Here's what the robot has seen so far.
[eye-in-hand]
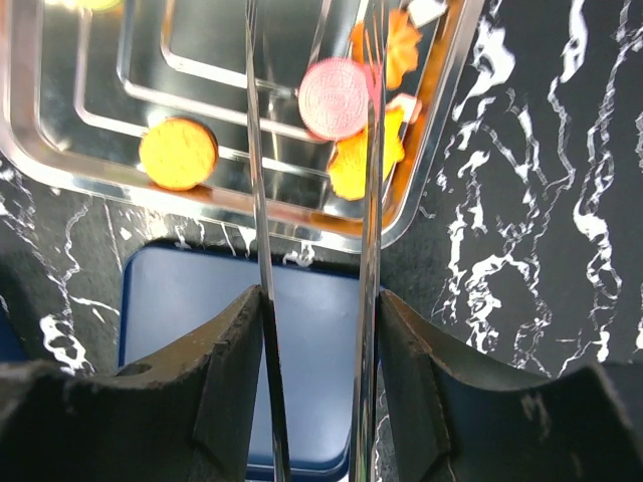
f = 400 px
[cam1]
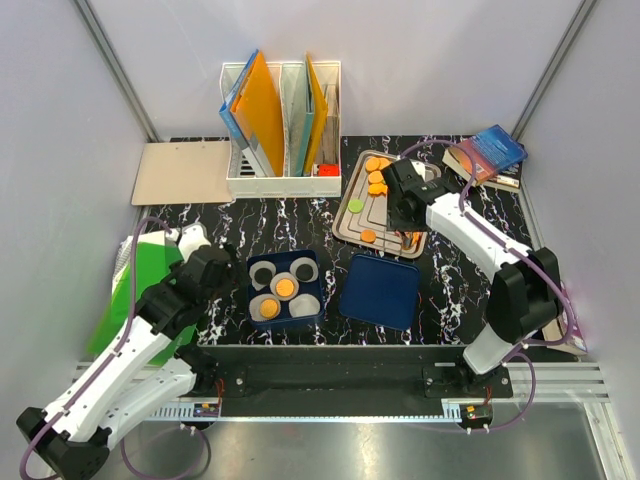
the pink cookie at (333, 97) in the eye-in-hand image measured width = 4.1 cm
